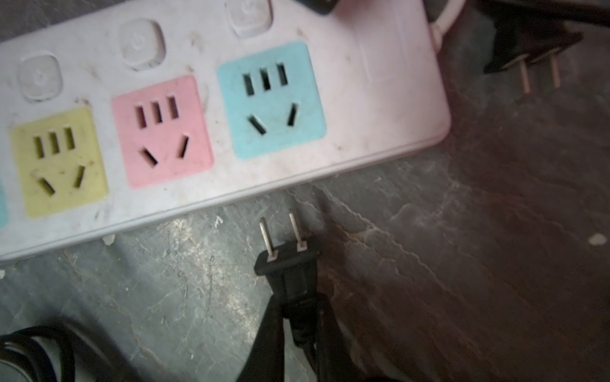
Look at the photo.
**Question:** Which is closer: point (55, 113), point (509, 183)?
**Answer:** point (55, 113)

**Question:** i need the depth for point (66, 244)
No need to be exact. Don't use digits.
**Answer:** eighty-four millimetres

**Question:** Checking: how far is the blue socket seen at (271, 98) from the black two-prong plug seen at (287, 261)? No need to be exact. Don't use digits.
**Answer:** fifty-seven millimetres

